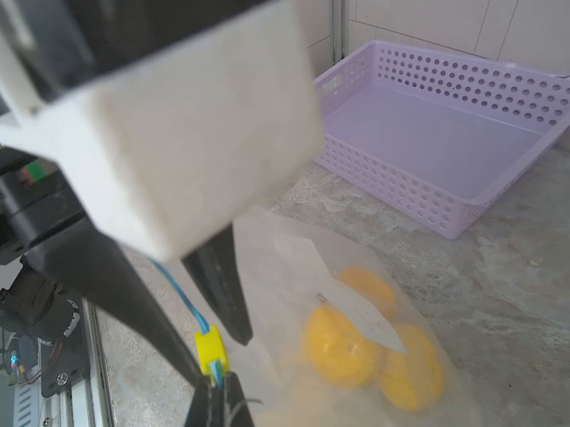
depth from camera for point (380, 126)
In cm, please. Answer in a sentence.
From where the picture was taken, point (380, 126) is about 63.9 centimeters away.

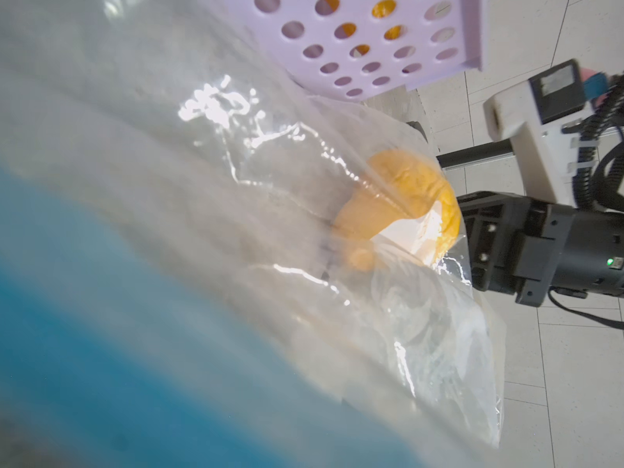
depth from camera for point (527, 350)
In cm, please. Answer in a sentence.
From where the picture was taken, point (527, 350) is about 63.7 centimeters away.

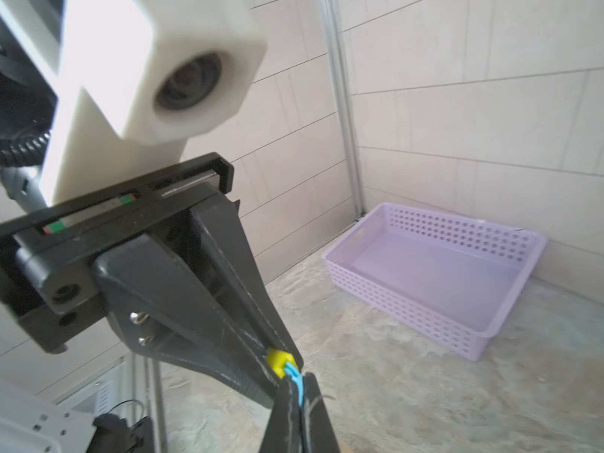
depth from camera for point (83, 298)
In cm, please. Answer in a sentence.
From where the picture was taken, point (83, 298) is about 9.3 centimeters away.

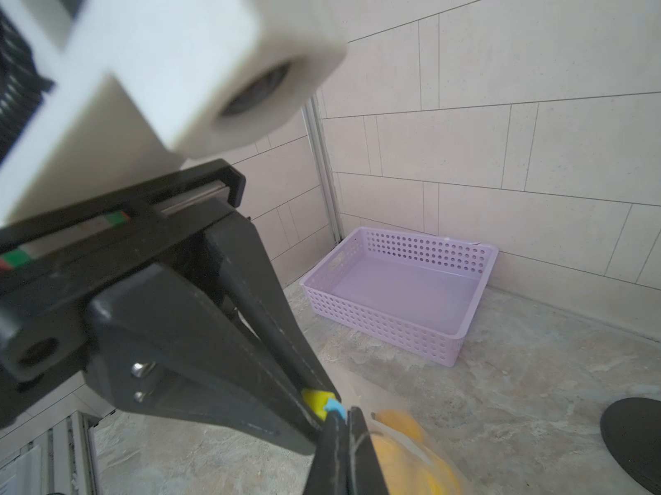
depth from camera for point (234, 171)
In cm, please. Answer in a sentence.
From where the picture was taken, point (234, 171) is about 13.3 centimeters away.

